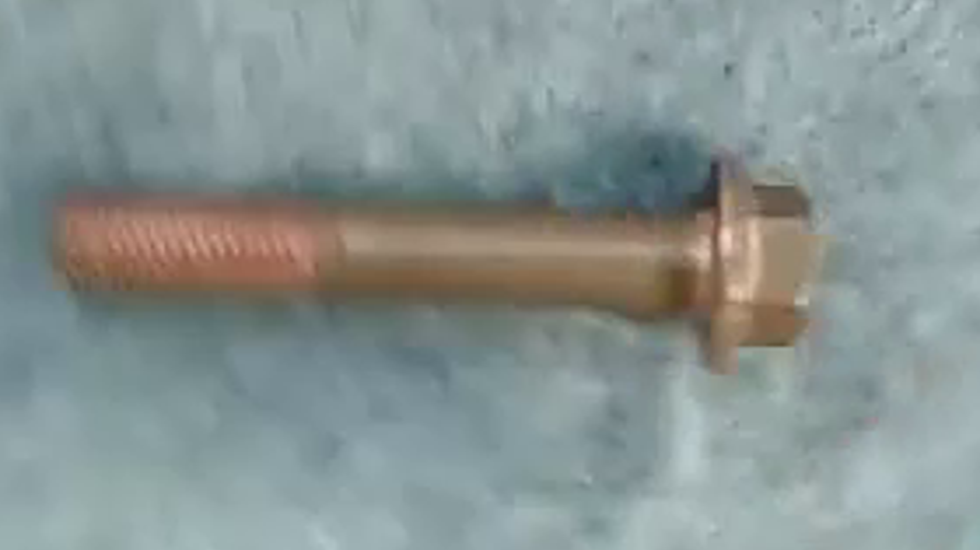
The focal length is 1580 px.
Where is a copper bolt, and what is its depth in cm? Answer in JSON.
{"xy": [425, 250], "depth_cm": 15.2}
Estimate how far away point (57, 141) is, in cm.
15.7
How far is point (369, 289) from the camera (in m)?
0.154
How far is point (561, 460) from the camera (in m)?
0.167
